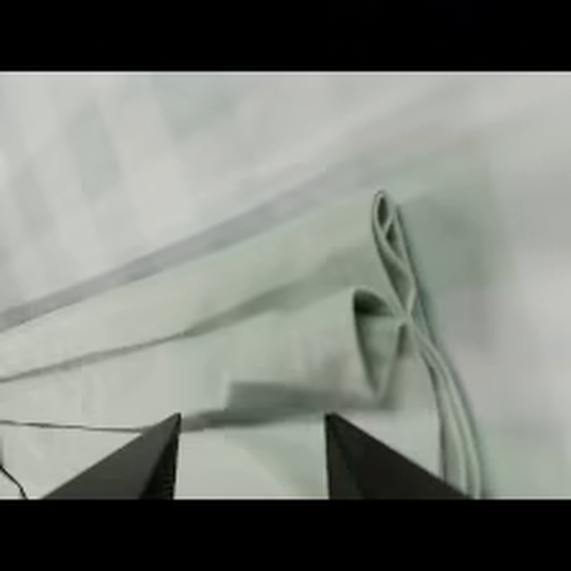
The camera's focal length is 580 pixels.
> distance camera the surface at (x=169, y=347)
around 11.2 inches
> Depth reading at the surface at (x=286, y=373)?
around 8.9 inches
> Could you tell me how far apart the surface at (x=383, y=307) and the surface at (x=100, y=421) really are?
around 9.2 inches
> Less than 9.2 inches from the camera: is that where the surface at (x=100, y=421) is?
no
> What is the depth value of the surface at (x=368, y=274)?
around 7.4 inches
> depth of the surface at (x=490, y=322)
around 6.7 inches
